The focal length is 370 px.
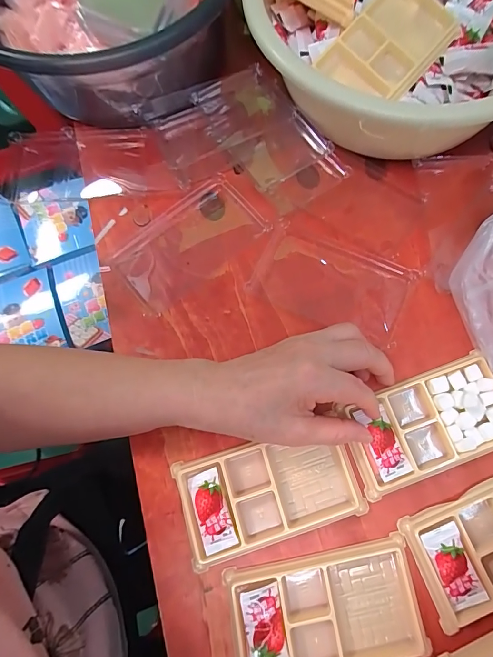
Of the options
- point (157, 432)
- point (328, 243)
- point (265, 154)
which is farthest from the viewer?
point (265, 154)

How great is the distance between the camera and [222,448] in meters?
0.305

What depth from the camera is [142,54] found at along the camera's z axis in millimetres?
313

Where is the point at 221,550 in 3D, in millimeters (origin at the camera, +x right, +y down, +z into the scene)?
(-16, 164, 273)

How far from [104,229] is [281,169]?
0.624 feet

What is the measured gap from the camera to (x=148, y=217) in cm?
37.4

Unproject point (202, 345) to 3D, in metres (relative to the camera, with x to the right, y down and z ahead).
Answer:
(-0.036, 0.016, 0.334)

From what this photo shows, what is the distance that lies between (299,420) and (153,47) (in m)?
0.311

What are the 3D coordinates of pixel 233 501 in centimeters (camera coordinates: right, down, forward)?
(-0.8, 13.3, 28.2)

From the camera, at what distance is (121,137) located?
0.406 meters

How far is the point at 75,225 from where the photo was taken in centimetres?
70.8

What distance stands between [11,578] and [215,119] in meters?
0.447

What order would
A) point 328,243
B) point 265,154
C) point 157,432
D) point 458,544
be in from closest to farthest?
1. point 458,544
2. point 157,432
3. point 328,243
4. point 265,154

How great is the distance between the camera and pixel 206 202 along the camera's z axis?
1.249 feet

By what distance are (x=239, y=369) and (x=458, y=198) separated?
0.284 m

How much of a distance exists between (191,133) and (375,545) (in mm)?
424

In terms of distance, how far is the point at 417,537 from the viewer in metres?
0.258

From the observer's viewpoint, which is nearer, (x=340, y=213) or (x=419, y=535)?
(x=419, y=535)

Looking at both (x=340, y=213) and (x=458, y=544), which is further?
(x=340, y=213)

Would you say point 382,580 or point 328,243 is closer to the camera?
point 382,580

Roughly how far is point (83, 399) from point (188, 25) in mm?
303

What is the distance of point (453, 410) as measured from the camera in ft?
0.923

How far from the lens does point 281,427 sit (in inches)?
9.97
